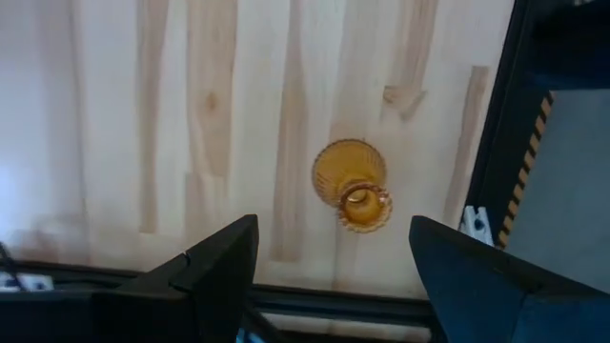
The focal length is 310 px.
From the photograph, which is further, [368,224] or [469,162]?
[469,162]

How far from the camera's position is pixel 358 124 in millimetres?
270

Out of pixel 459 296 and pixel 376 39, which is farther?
pixel 376 39

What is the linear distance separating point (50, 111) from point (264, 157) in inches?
7.63

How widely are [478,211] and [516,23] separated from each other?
161 millimetres

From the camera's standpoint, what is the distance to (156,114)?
0.889 ft

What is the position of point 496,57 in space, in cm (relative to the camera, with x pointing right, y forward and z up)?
(15.7, 25.5, 9.7)

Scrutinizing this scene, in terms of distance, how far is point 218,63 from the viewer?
26.0 centimetres

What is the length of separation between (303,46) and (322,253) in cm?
19.0

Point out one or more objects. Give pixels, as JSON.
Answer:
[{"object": "squat amber holder", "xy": [353, 186]}]

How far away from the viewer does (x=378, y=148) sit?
0.28 m

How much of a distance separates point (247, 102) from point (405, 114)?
13.8cm

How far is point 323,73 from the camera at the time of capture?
0.26m

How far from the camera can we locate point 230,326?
80mm

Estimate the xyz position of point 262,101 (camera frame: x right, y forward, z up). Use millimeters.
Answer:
(-39, 267, 63)

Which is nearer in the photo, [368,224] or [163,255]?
[368,224]

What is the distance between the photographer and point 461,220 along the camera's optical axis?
0.958ft

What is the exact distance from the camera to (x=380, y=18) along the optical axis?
249mm
